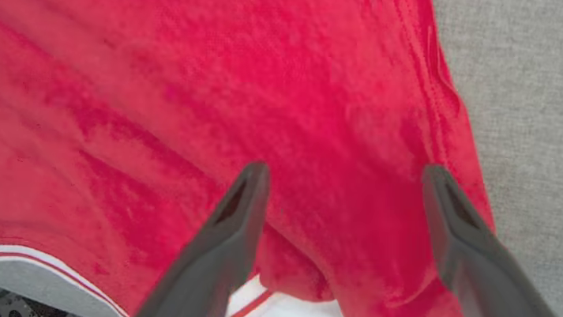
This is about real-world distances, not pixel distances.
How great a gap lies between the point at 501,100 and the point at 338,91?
0.231 feet

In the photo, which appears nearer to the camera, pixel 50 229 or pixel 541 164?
pixel 541 164

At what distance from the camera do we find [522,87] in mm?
152

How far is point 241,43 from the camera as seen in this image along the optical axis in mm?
176

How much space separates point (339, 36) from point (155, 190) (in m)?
0.113

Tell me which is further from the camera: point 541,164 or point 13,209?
point 13,209

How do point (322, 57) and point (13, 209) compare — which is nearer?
point (322, 57)

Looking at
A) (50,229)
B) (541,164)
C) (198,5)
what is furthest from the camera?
(50,229)

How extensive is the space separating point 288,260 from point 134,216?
8.1 cm

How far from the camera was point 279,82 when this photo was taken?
0.174 m

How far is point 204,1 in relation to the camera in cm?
17.9

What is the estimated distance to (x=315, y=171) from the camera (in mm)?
174

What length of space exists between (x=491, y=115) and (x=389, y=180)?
0.053 m

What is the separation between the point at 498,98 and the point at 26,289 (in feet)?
0.930

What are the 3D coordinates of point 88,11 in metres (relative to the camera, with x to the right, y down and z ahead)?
(-0.092, -0.070, 0.192)

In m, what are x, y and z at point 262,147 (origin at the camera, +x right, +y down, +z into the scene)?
(-0.008, -0.005, 0.178)

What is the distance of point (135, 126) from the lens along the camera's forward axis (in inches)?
7.65

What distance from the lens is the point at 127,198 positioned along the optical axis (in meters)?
0.203

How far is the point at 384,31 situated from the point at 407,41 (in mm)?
11

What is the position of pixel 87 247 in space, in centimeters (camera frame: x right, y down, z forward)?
(-10.2, 4.7, 22.0)

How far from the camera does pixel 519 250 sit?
16.5cm

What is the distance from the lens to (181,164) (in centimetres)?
19.1

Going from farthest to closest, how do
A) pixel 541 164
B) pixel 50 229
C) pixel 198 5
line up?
pixel 50 229, pixel 198 5, pixel 541 164
